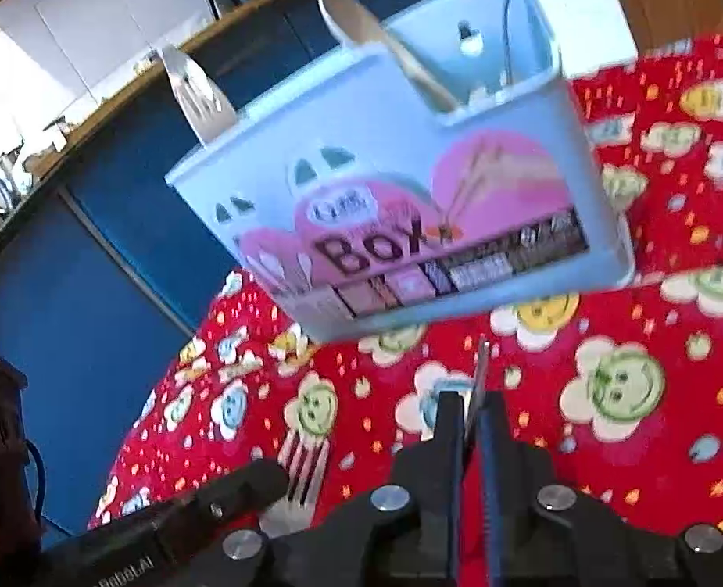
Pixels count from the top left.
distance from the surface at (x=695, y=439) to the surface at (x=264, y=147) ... 192mm
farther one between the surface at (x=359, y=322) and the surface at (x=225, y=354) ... the surface at (x=225, y=354)
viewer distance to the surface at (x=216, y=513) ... 174mm
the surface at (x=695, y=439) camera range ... 118mm
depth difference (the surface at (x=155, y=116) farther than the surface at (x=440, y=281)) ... 410mm
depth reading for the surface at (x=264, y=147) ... 189mm
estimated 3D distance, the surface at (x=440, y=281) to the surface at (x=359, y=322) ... 57mm
